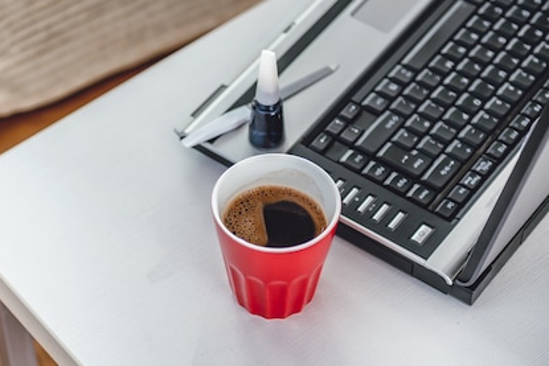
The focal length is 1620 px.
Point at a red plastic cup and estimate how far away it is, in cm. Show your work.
Pixel: (275, 264)
Endpoints: (271, 317), (279, 153)
Apparent size = √((279 - 271)² + (317 - 153)²) = 164 px
Real size ≈ 9.9 cm
Distance = focal length · real size / apparent size = 1620 · 9.9 / 164 = 97.8 cm
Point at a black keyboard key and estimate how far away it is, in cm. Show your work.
Pixel: (404, 159)
Endpoints: (377, 152), (427, 167)
Apparent size = √((427 - 377)² + (167 - 152)²) = 52 px
Real size ≈ 3.4 cm
Distance = focal length · real size / apparent size = 1620 · 3.4 / 52 = 105.9 cm
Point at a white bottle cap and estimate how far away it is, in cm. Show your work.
Pixel: (267, 79)
Endpoints: (267, 105), (269, 50)
Apparent size = √((269 - 267)² + (105 - 50)²) = 55 px
Real size ≈ 3.4 cm
Distance = focal length · real size / apparent size = 1620 · 3.4 / 55 = 100.1 cm
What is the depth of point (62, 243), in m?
1.068
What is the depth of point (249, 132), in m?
1.078
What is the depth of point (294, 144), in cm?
107.0
